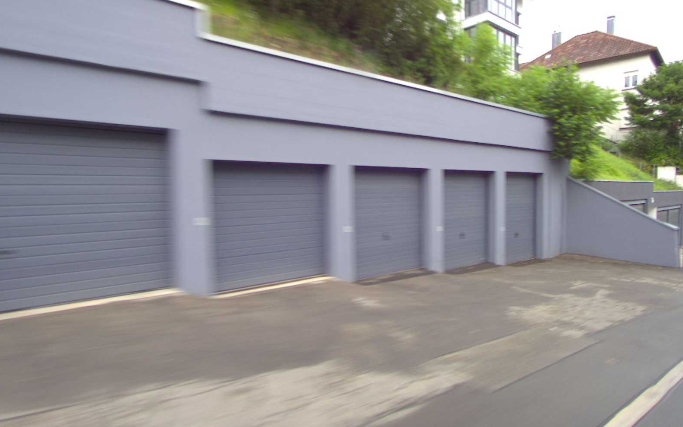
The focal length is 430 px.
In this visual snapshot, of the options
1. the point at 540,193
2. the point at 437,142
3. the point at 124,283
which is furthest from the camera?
the point at 540,193

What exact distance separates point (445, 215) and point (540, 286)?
3.04m

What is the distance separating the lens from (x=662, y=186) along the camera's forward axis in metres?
22.6

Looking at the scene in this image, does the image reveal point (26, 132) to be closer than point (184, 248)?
Yes

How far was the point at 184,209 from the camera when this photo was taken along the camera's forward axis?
6417 millimetres

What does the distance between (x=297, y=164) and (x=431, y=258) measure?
416 centimetres

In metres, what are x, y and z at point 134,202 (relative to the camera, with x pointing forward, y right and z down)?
(6.25, -3.00, -0.15)

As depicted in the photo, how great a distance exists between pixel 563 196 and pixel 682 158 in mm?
21235

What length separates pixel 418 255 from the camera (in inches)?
407

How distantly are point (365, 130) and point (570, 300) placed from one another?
4888 millimetres

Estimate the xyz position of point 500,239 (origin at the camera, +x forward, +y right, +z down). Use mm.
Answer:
(12216, 4532, 705)

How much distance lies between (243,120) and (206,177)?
1.08m

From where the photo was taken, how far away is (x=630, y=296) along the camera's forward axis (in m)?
8.18

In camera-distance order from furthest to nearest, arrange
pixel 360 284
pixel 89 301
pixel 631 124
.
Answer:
pixel 631 124 > pixel 360 284 > pixel 89 301

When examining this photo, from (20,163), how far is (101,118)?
109 cm

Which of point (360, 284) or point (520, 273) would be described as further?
point (520, 273)

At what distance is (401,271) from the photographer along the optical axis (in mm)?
9719

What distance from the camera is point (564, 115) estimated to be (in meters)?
13.5

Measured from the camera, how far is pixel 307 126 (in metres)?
7.80

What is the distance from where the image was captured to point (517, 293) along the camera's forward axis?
7.94 metres

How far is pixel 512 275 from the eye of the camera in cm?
1015

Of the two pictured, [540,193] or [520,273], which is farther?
[540,193]

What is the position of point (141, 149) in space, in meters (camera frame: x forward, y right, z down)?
(6.31, -2.92, -0.91)
